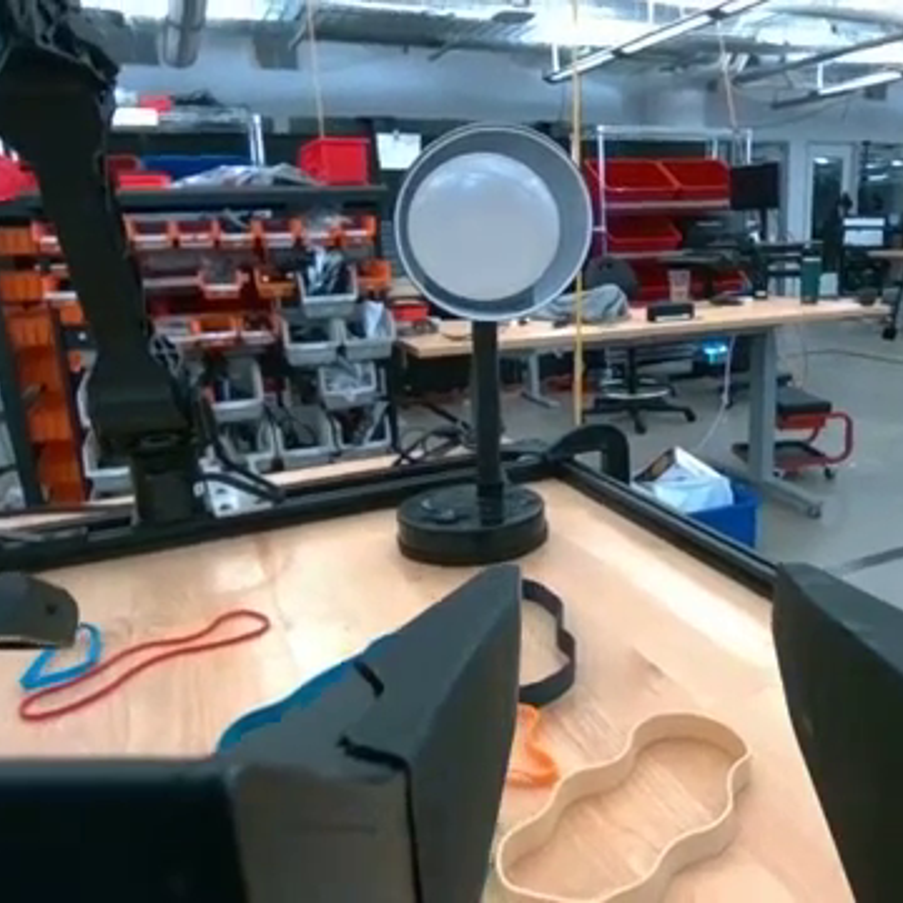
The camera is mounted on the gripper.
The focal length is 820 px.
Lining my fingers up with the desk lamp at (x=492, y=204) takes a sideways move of 6 cm to the left.
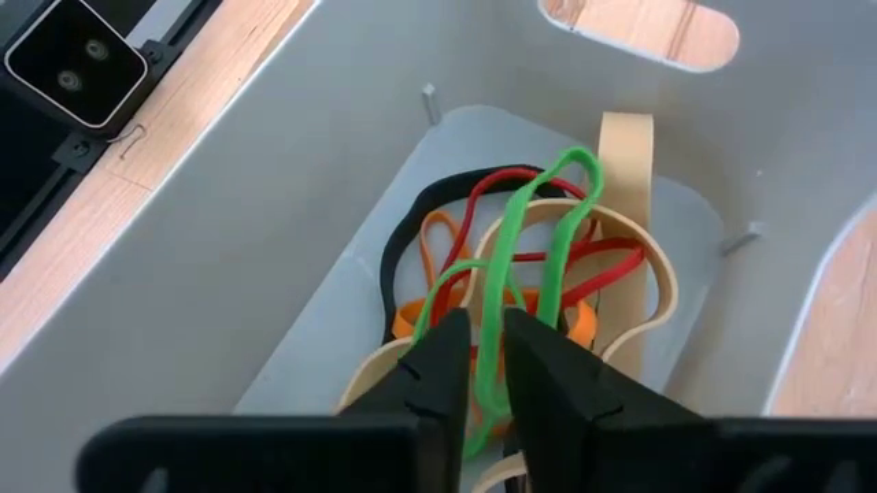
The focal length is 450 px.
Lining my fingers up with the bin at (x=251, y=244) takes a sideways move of 7 cm to the left.
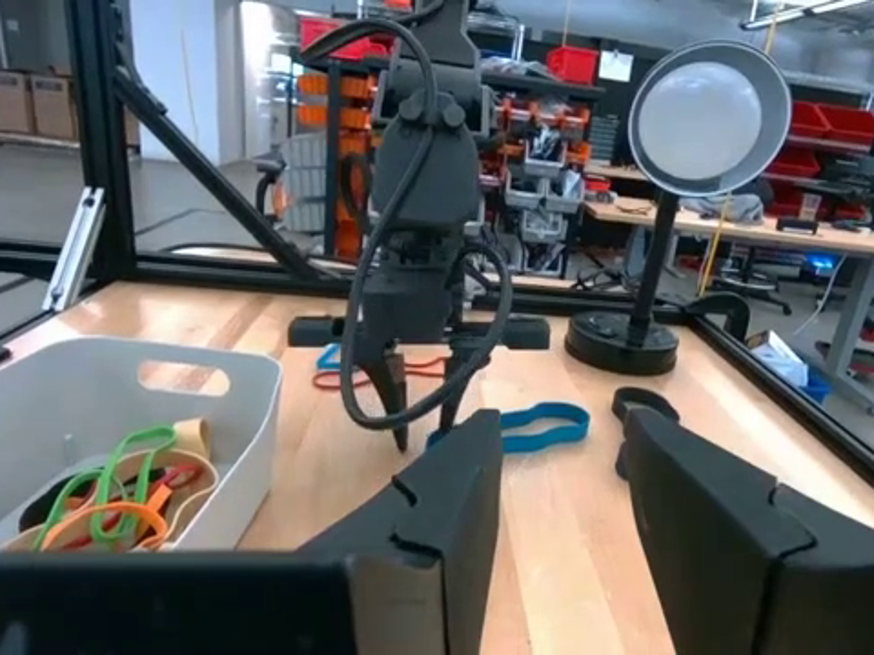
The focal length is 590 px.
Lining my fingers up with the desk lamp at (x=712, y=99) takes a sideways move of 15 cm to the right.
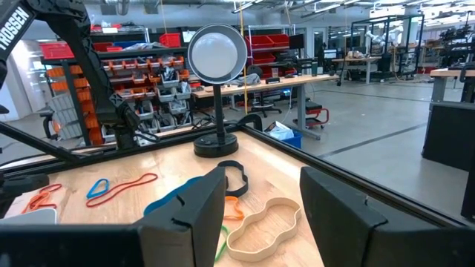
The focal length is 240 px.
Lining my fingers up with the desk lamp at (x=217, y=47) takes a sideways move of 6 cm to the left.
